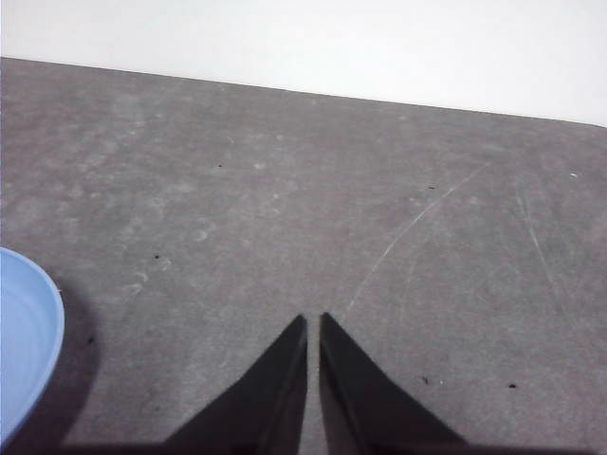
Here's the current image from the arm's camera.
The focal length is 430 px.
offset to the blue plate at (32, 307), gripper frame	Left: 0.164 meters; down: 0.064 meters; forward: 0.114 meters.
